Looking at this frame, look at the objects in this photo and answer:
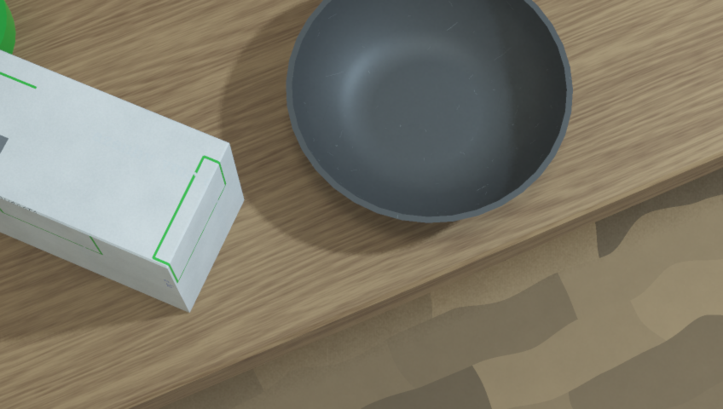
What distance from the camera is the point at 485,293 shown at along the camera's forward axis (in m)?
1.436

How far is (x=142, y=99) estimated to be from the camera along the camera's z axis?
70.7 centimetres

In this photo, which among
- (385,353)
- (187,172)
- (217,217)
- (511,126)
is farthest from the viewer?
(385,353)

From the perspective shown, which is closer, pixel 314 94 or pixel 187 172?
pixel 187 172

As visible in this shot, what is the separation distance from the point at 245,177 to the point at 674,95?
0.227 metres

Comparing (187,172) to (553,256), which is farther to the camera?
(553,256)

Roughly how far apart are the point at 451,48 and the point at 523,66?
0.040m

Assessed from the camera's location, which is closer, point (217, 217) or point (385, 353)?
point (217, 217)

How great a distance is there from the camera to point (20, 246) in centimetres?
68.2

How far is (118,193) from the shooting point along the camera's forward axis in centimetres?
60.4

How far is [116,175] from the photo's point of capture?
1.991 ft

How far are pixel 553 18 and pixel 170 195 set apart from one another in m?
0.240

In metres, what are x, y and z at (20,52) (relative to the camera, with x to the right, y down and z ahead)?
(-0.180, -0.080, 0.715)

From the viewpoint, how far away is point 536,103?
687 mm

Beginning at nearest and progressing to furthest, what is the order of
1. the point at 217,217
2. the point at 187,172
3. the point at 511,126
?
the point at 187,172
the point at 217,217
the point at 511,126

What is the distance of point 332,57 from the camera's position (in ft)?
2.284

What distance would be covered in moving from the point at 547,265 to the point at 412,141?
776mm

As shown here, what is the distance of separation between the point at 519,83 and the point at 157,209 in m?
0.206

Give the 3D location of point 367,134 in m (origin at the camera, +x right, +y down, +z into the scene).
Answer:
(0.003, -0.036, 0.696)

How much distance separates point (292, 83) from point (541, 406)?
2.647 feet

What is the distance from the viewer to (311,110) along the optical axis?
2.238 feet

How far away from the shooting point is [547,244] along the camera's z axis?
145.3cm

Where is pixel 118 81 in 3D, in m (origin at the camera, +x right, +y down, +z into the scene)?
(-0.127, -0.064, 0.710)
